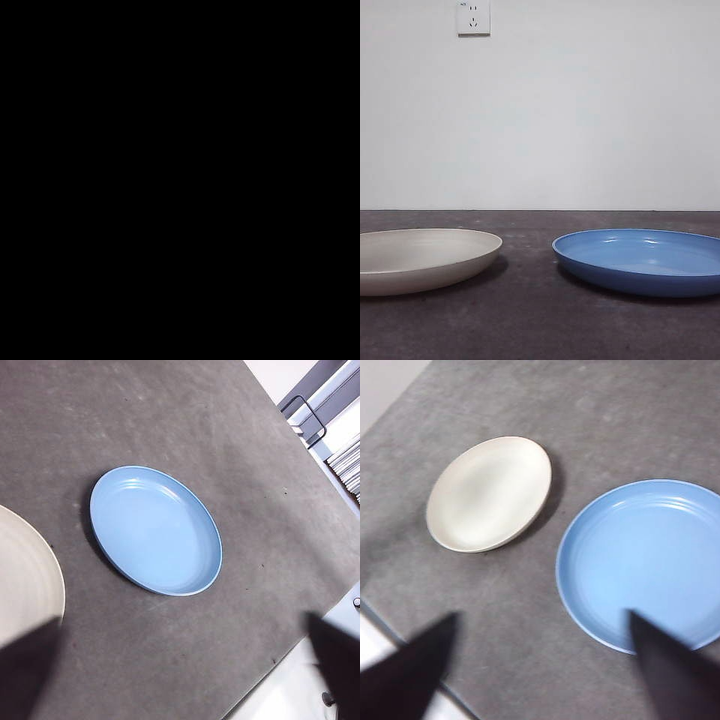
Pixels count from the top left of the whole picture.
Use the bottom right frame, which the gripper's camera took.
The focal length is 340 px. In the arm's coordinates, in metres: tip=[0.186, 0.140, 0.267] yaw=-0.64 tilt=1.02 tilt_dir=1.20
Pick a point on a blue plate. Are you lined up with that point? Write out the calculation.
Blue plate: at (658, 561)
Spot straight below the gripper: (648, 710)
Gap right in the image ≈ 0.037 m
Gap up in the image ≈ 0.141 m
Image right, in the arm's axes = (cos(yaw), sin(yaw)) = (cos(-0.64), sin(-0.64)) = (0.802, -0.597)
Image up, in the arm's axes = (-sin(yaw), cos(yaw)) = (0.597, 0.802)
Move = gap right × image right + gap up × image up = 0.037 × (0.802, -0.597) + 0.141 × (0.597, 0.802) = (0.114, 0.091) m
New position = tip + move = (0.186, 0.140) + (0.114, 0.091) = (0.300, 0.231) m
Distance to move = √(0.114² + 0.091²) = 0.146 m
Lined up (within 0.02 m)? 0.146 ≥ 0.02, so no
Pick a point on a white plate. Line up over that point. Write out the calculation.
White plate: at (490, 493)
Spot straight below the gripper: (648, 710)
Gap right in the image ≈ -0.179 m
Gap up in the image ≈ 0.301 m
Image right, in the arm's axes = (cos(yaw), sin(yaw)) = (cos(-0.64), sin(-0.64)) = (0.802, -0.597)
Image up, in the arm's axes = (-sin(yaw), cos(yaw)) = (0.597, 0.802)
Move = gap right × image right + gap up × image up = -0.179 × (0.802, -0.597) + 0.301 × (0.597, 0.802) = (0.036, 0.348) m
New position = tip + move = (0.186, 0.140) + (0.036, 0.348) = (0.222, 0.488) m
Distance to move = √(0.036² + 0.348²) = 0.350 m
Lined up before the move (within 0.02 m)? 0.350 ≥ 0.02, so no
